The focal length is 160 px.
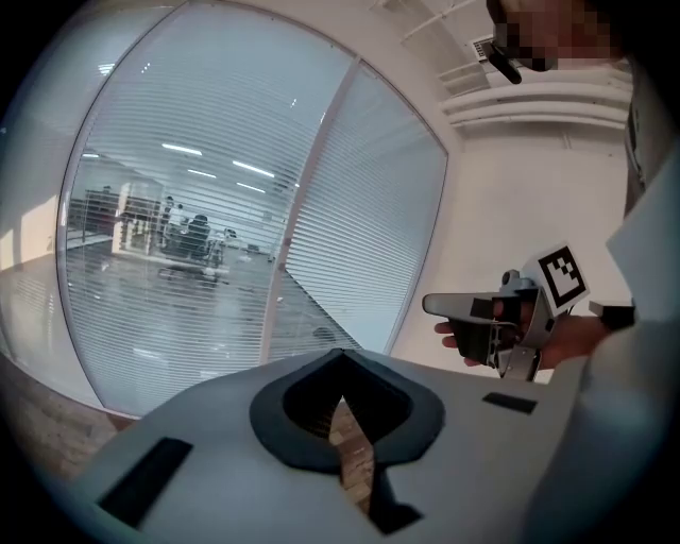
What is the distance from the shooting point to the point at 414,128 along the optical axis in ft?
2.81

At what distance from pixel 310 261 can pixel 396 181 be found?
0.72m

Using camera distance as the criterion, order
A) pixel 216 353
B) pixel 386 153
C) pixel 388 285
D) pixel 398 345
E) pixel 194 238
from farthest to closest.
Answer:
pixel 398 345 > pixel 388 285 > pixel 386 153 > pixel 216 353 > pixel 194 238

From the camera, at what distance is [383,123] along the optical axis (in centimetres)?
72.8

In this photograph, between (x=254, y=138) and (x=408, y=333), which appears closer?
(x=254, y=138)

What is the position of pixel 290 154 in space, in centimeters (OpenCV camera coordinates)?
(-20.4, -47.3, 55.7)

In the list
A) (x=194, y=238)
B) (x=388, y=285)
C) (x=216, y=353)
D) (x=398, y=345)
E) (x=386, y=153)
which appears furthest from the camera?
(x=398, y=345)

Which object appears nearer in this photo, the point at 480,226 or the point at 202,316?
the point at 202,316

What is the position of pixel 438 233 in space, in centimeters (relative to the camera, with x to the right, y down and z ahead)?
(84.9, -32.7, 125.9)

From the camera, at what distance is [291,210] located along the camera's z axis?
2.011ft

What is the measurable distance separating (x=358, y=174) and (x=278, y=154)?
0.40m

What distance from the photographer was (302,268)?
0.72 m

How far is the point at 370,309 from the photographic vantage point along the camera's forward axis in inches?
41.51

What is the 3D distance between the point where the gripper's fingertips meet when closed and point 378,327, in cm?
116.1

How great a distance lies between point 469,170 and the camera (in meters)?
1.22

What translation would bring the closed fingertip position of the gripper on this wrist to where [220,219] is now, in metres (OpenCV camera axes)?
(-0.445, -0.240, 0.382)

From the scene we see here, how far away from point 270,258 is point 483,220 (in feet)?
5.54

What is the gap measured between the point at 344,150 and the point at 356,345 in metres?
1.20

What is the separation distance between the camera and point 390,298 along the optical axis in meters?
1.14

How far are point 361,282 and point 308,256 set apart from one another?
37.1 centimetres

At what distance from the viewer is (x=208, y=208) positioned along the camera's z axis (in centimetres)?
45.9

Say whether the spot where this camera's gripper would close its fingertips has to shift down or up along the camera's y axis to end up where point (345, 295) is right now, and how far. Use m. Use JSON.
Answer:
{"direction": "down", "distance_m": 0.091}

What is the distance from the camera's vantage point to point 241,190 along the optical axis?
505 mm

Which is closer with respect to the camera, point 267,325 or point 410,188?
point 267,325

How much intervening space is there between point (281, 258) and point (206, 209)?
0.34 metres

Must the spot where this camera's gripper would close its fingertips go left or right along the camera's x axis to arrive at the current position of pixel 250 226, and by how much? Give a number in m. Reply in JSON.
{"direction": "left", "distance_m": 0.355}

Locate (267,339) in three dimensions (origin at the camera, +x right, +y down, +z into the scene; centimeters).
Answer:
(-35.0, 32.8, 69.3)
